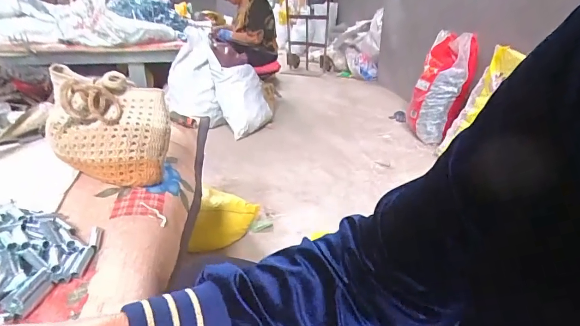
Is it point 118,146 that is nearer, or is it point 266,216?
point 118,146

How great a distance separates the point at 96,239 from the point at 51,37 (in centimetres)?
251.0

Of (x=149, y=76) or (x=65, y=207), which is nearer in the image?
(x=65, y=207)

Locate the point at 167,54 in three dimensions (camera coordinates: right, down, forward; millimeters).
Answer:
(-827, -733, 2510)

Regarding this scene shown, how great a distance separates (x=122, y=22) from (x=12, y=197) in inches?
72.12

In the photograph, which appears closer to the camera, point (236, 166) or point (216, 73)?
point (236, 166)

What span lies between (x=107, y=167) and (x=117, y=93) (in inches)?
4.80

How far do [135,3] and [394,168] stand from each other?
206.6cm

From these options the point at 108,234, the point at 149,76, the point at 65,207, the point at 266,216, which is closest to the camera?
the point at 108,234

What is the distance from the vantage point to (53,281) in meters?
0.40

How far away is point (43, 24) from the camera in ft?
7.79

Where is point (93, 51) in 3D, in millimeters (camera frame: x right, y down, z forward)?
(-1160, -657, 2195)

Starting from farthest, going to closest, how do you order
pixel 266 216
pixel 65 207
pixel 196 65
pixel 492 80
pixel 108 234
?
pixel 196 65 > pixel 492 80 > pixel 266 216 > pixel 65 207 > pixel 108 234

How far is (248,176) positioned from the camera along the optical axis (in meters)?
1.88

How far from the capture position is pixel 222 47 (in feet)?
7.33

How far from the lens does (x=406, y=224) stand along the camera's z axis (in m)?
0.29

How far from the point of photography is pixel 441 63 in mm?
2247

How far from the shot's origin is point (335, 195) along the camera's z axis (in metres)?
1.82

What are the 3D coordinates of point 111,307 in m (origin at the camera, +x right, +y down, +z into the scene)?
(-0.182, 0.148, 0.379)

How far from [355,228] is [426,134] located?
6.765ft

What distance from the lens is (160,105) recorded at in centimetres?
61.5

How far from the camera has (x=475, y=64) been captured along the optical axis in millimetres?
2287

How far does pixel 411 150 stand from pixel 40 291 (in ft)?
6.72
